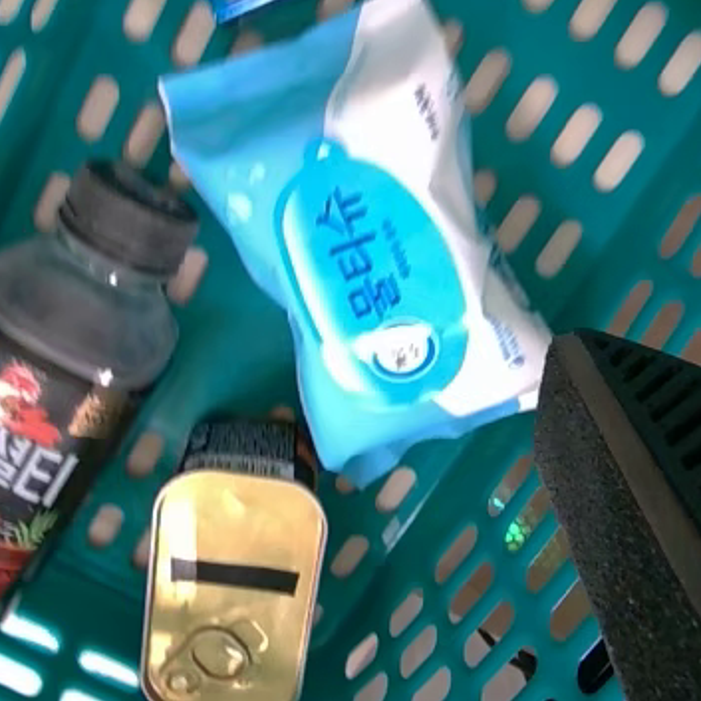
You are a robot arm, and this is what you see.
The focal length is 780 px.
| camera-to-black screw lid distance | 22 cm |
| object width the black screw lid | 4 cm |
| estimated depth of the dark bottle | 22 cm |
